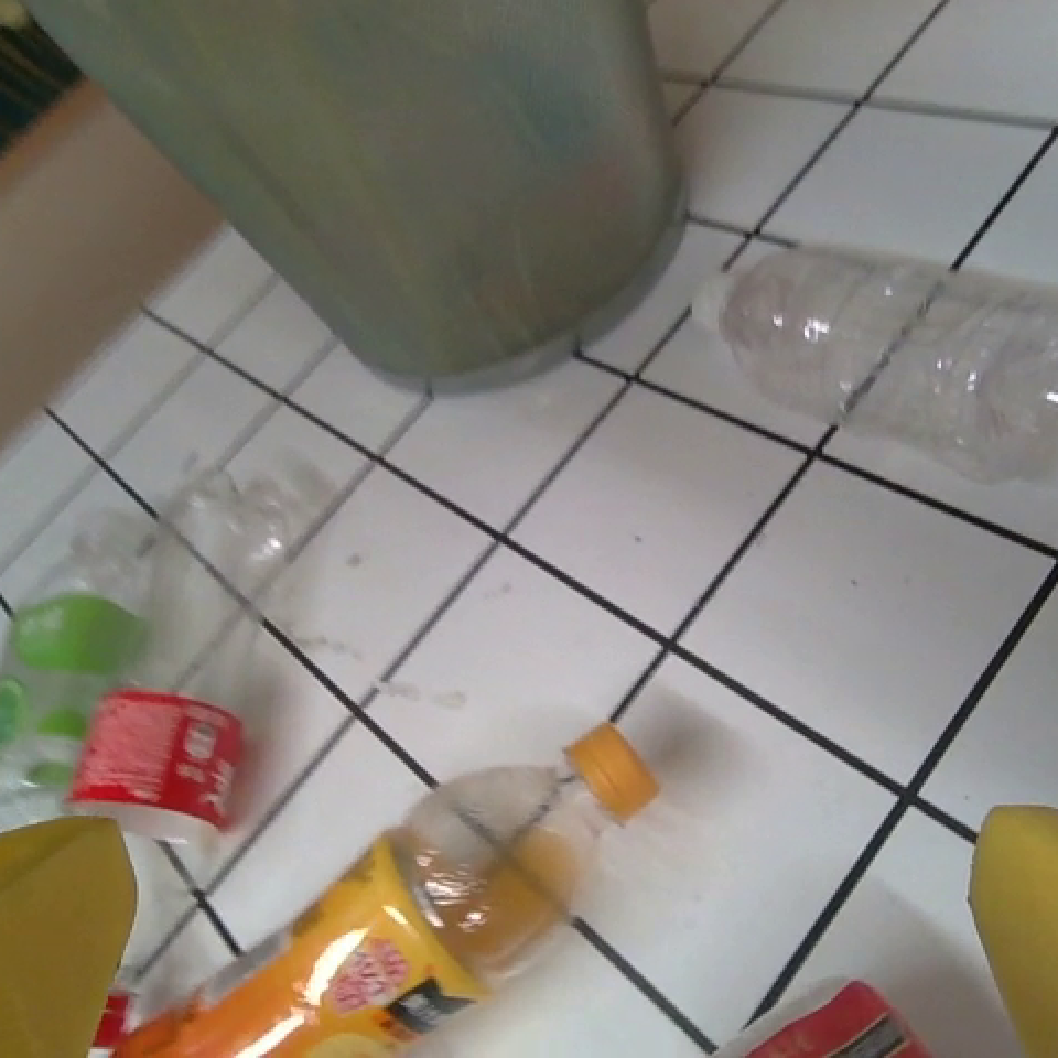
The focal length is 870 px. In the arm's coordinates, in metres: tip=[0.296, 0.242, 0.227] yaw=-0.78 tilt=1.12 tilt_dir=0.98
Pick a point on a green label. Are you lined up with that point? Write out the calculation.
Green label: at (69, 633)
Spot straight below the gripper: (776, 1021)
Error right in the image: about -0.297 m
Error up in the image: about 0.175 m
Image right, in the arm's axes = (cos(yaw), sin(yaw)) = (cos(-0.78), sin(-0.78)) = (0.711, -0.703)
Image up, in the arm's axes = (-sin(yaw), cos(yaw)) = (0.703, 0.711)
Move = error right * image right + error up * image up = -0.297 * (0.711, -0.703) + 0.175 * (0.703, 0.711) = (-0.088, 0.333) m
Target = tip + move = (0.296, 0.242) + (-0.088, 0.333) = (0.208, 0.575) m
Length of the move = sqrt((-0.088)^2 + 0.333^2) = 0.344 m
Lined up (within 0.02 m)? 0.344 >= 0.02, so no
